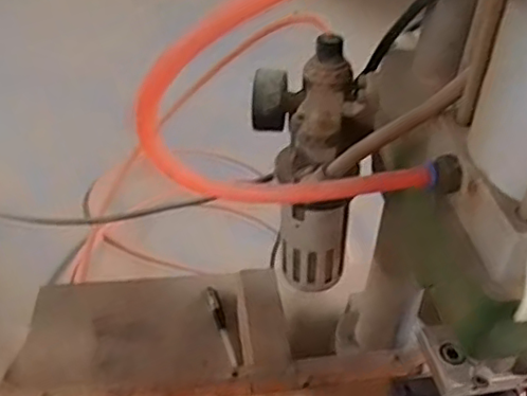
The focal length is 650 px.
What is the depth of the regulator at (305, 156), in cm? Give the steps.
Edge pixels: (281, 70), (318, 292)
Real span across the view ≈ 17.7 cm
Span in the image = √((318 − 281)² + (292 − 70)²) = 225 px
Depth = focal length × real span ÷ span in the image = 650 × 17.7 ÷ 225 = 51.1 cm
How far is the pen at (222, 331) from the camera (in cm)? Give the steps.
Edge pixels: (209, 286), (236, 375)
Real span across the view ≈ 10.7 cm
Span in the image = √((236 − 209)² + (375 − 286)²) = 93 px
Depth = focal length × real span ÷ span in the image = 650 × 10.7 ÷ 93 = 74.8 cm
